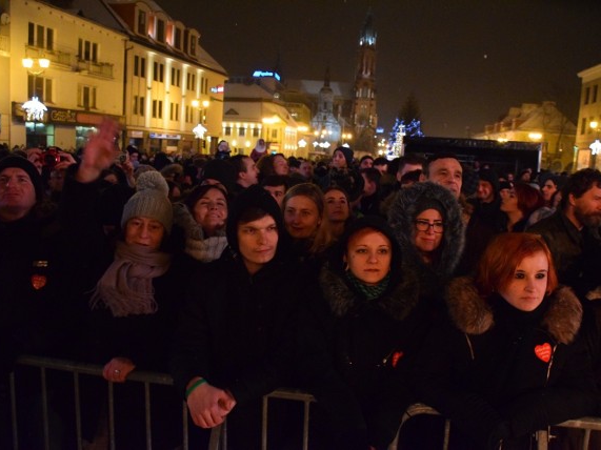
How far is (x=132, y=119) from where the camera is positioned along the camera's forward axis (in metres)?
37.3

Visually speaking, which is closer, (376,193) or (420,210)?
(420,210)

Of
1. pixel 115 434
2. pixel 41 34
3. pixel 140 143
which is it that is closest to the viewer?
pixel 115 434

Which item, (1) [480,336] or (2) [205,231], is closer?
(1) [480,336]

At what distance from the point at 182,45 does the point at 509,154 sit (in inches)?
1368

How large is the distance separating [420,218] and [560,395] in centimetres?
156

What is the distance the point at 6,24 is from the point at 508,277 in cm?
2920

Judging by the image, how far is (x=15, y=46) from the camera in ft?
86.7

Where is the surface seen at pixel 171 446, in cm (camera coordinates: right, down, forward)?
(-84, 144, 346)

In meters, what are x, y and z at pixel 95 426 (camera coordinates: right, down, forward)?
(-1.35, 1.32, 3.51)

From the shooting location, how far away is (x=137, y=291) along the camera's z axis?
3426 mm

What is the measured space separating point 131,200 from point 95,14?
35.5m

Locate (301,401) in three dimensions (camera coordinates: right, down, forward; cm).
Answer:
(1, 112, 334)

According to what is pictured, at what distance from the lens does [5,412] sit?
3578mm

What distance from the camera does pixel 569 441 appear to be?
9.96 feet

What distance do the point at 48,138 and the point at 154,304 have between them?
98.8 ft

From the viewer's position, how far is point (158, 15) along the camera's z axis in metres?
40.1

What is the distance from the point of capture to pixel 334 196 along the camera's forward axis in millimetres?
5457

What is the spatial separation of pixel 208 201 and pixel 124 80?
34.9 meters

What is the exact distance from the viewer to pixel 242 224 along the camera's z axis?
3.30m

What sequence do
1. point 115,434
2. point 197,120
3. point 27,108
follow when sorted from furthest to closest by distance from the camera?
1. point 197,120
2. point 27,108
3. point 115,434

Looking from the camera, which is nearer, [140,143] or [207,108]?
[140,143]

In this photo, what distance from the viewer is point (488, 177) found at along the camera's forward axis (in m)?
7.89
